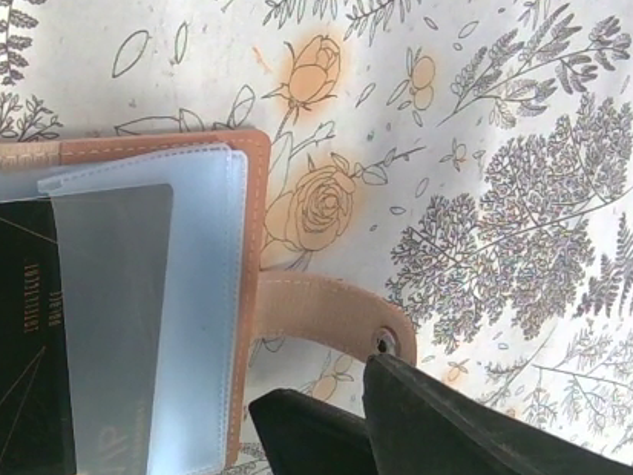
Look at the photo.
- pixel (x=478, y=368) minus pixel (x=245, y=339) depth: 5 in
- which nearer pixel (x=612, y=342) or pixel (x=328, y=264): Pixel (x=328, y=264)
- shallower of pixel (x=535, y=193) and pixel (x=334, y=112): Pixel (x=334, y=112)
